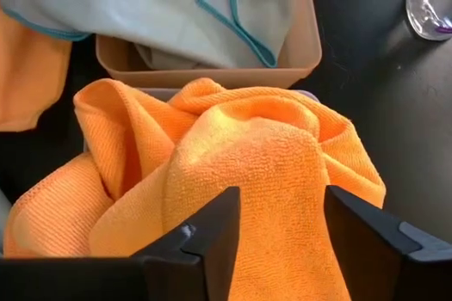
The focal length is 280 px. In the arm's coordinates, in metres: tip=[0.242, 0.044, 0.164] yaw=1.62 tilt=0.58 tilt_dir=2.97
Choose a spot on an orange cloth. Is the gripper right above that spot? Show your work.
Orange cloth: pixel (27, 55)
Going straight down, the gripper lands at: (248, 210)
Error right in the picture ≈ -0.205 m
Error up in the picture ≈ 0.133 m
Picture right, in the arm's axes = (cos(yaw), sin(yaw)) = (cos(1.62), sin(1.62)) = (-0.049, 0.999)
Picture up, in the arm's axes = (-sin(yaw), cos(yaw)) = (-0.999, -0.049)
Move = error right × picture right + error up × picture up = -0.205 × (-0.049, 0.999) + 0.133 × (-0.999, -0.049) = (-0.123, -0.211) m
Goal = tip + move = (0.242, 0.044) + (-0.123, -0.211) = (0.119, -0.167) m
Length of the move = √((-0.123)² + (-0.211)²) = 0.244 m
Lined up (within 0.02 m)? 0.244 ≥ 0.02, so no
